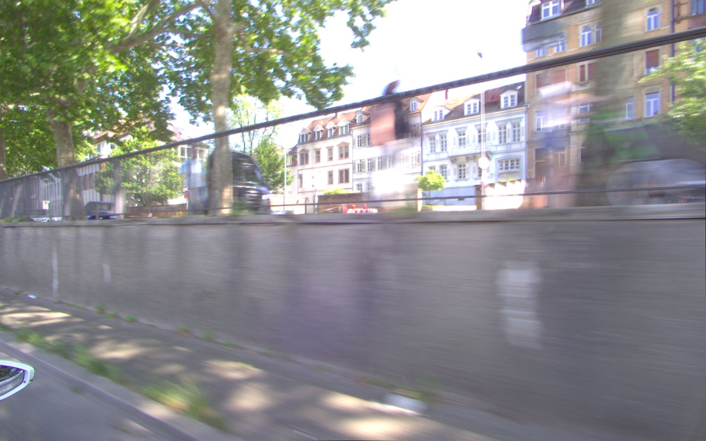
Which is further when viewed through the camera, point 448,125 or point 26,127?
point 26,127

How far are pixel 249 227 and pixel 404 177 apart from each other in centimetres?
183

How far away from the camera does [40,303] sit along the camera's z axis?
21.6 ft

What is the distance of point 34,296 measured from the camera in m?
7.12

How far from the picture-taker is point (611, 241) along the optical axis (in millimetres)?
2230

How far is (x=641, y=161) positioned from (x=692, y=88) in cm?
72

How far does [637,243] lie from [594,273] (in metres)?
0.28

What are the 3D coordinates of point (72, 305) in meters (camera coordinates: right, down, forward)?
(-4.87, 1.31, 6.26)

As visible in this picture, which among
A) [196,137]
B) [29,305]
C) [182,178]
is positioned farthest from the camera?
[29,305]

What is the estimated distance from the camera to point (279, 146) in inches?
152

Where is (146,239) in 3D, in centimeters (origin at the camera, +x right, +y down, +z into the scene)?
(-291, 16, 508)

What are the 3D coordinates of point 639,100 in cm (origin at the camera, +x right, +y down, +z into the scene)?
(183, -78, 231)

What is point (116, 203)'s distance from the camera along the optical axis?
19.1 feet

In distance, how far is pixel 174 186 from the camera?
4985 mm

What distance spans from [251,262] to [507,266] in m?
2.59

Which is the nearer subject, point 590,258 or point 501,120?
point 590,258

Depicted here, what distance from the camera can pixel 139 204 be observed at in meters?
5.48

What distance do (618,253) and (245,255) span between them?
11.0 feet

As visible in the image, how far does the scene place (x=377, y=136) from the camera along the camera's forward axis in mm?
3806

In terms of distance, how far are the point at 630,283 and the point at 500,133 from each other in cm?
127

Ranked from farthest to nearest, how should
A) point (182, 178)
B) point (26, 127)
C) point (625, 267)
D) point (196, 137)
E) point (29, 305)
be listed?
point (26, 127)
point (29, 305)
point (182, 178)
point (196, 137)
point (625, 267)

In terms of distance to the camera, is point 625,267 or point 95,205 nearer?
point 625,267

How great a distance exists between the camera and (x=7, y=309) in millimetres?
6149
